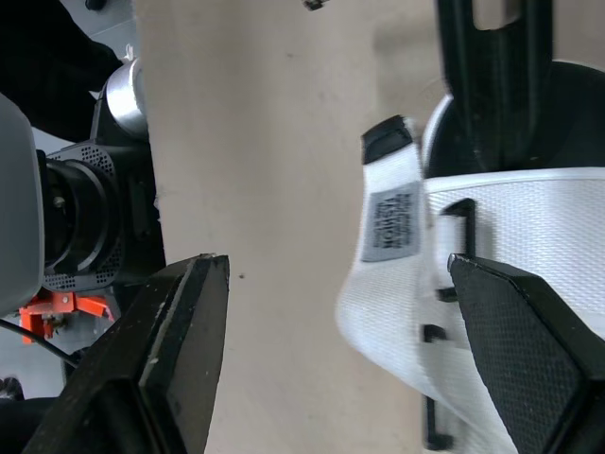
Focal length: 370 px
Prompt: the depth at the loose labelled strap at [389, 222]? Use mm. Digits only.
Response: 142

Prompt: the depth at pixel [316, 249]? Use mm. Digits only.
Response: 179

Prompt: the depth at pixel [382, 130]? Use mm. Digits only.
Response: 155

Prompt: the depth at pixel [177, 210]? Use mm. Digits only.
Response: 195

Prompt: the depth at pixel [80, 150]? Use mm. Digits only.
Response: 304

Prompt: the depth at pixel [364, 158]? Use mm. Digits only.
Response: 160

